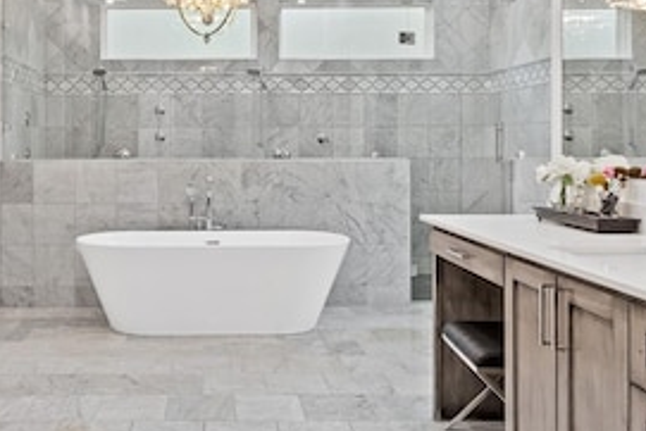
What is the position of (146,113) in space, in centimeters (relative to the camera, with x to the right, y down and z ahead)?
(-157, -91, 722)

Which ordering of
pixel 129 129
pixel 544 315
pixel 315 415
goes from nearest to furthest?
pixel 544 315, pixel 315 415, pixel 129 129

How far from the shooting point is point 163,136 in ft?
23.8

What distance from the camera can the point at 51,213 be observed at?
579 centimetres

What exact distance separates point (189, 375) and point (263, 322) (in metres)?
0.98

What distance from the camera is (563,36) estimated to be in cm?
351

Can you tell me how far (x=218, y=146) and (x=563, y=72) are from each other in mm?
4240

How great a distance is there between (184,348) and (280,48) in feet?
11.0

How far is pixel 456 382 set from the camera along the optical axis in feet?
12.2

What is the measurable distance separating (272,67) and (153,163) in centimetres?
184

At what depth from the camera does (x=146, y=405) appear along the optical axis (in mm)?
3774

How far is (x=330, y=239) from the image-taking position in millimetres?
5755

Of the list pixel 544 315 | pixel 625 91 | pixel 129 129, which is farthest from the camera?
pixel 129 129

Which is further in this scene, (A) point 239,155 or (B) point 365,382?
(A) point 239,155

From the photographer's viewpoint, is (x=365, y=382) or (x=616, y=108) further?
(x=365, y=382)

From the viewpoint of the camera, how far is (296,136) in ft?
24.1

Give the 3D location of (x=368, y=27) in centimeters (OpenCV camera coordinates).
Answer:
(39, -169, 746)

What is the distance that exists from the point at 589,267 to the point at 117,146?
5.61m

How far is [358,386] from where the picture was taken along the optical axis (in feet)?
13.8

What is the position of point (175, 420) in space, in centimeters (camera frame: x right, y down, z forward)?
(-64, 87, 360)

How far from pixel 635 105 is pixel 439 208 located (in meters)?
4.33

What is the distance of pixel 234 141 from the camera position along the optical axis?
7320 millimetres

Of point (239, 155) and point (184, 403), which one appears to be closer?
point (184, 403)
